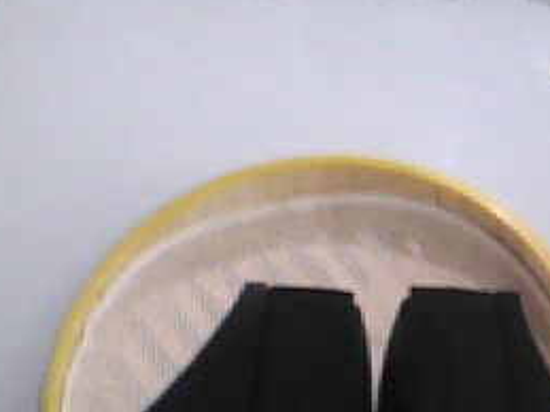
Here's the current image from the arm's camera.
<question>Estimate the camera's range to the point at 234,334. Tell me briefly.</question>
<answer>Around 10.3 cm.</answer>
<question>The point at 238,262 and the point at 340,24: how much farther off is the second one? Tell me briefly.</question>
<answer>Looks like 13.5 cm.</answer>
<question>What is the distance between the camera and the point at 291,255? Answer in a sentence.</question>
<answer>The camera is 49.8 cm from the point at 291,255.</answer>
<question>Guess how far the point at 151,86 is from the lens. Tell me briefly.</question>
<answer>Looks like 61.4 cm.</answer>
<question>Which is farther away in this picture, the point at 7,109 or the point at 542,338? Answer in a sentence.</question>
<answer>The more distant is the point at 7,109.</answer>
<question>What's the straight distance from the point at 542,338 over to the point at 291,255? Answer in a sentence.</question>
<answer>They're about 12.4 cm apart.</answer>
